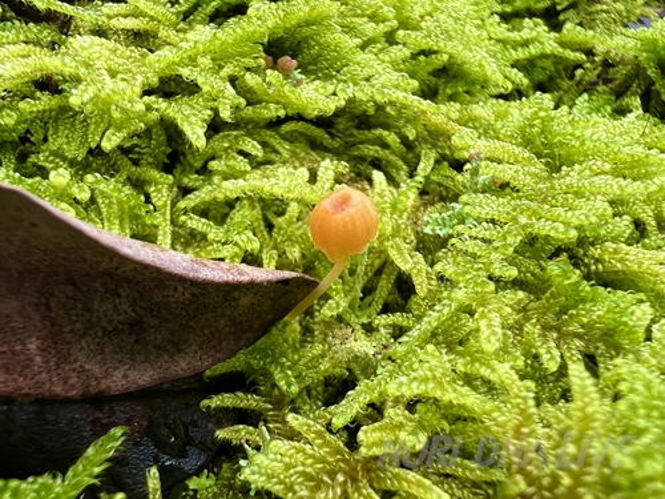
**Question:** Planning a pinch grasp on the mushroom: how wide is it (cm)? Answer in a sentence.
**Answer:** To grasp the mushroom, the gripper must open about 0.6 cm.

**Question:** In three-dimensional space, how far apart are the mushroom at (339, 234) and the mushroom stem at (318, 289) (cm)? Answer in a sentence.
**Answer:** As the crow flies, the mushroom at (339, 234) to the mushroom stem at (318, 289) is 0.8 cm.

